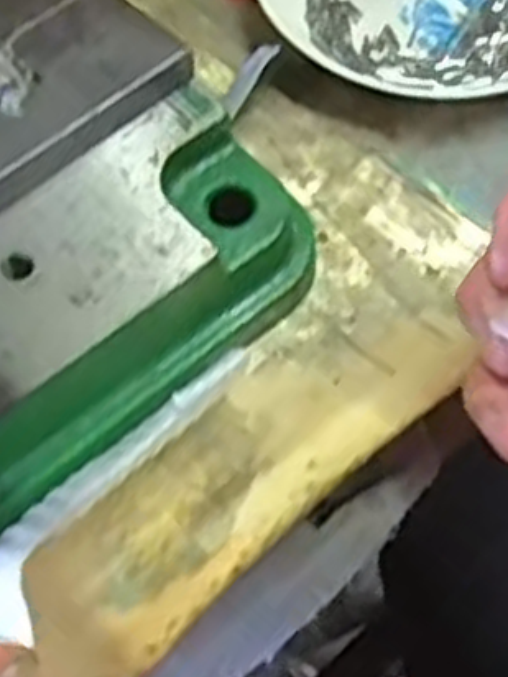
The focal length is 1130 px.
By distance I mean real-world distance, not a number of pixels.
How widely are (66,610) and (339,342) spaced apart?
4.01 inches

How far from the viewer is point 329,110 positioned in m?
0.359

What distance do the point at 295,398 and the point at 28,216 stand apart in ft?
0.283

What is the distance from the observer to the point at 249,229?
308 mm

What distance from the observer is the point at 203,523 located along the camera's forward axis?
0.930 feet

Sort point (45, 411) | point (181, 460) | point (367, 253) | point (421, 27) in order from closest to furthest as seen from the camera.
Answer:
1. point (45, 411)
2. point (181, 460)
3. point (367, 253)
4. point (421, 27)

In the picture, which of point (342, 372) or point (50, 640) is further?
point (342, 372)

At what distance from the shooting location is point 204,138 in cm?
31.1

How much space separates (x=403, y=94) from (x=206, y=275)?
0.346ft

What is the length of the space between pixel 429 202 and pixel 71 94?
11.4 centimetres

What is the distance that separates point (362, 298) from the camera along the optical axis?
326 mm

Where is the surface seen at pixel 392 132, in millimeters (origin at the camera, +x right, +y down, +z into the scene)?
(44, -66, 354)

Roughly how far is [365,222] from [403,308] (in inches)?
1.26

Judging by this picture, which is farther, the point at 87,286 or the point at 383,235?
the point at 383,235

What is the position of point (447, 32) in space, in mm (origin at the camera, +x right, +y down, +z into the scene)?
(66, -104, 375)

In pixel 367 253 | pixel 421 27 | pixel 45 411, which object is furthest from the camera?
pixel 421 27

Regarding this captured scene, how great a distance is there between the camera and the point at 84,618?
276mm

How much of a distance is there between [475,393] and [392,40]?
152 mm

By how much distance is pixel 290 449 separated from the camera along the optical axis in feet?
0.972

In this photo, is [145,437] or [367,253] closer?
[145,437]

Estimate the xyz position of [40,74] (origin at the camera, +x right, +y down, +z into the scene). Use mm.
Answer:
(-58, -72, 300)

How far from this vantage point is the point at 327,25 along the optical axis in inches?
14.85

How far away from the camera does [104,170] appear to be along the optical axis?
295 mm
